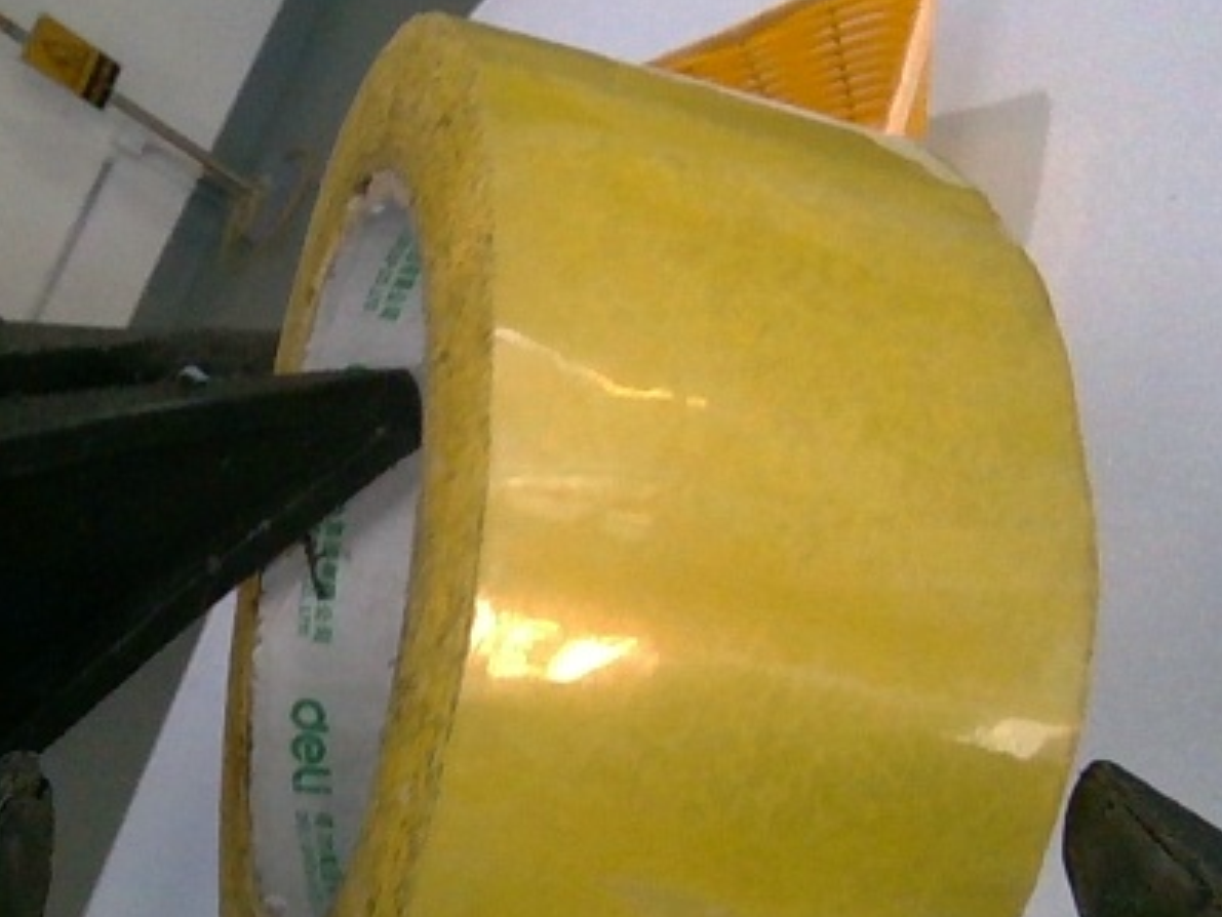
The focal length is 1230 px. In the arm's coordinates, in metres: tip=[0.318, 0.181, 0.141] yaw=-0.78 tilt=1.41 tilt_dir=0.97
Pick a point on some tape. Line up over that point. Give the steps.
Tape: at (654, 718)
Where the gripper would land: (554, 792)
Error right in the picture ~ 0.019 m
Error up in the picture ~ -0.009 m, ignoring height (the point only appears above the landing spot because of the viewpoint)
Picture right, in the arm's axes = (cos(yaw), sin(yaw)) = (cos(-0.78), sin(-0.78)) = (0.711, -0.703)
Picture up, in the arm's axes = (-sin(yaw), cos(yaw)) = (0.703, 0.711)
Move = error right * picture right + error up * picture up = 0.019 * (0.711, -0.703) + (-0.009) * (0.703, 0.711) = (0.007, -0.020) m
Target = tip + move = (0.318, 0.181) + (0.007, -0.020) = (0.325, 0.161) m
Length of the move = sqrt(0.007**2 + (-0.020)**2) = 0.021 m
Lined up to begin with (within 0.02 m)? 0.021 >= 0.02, so no
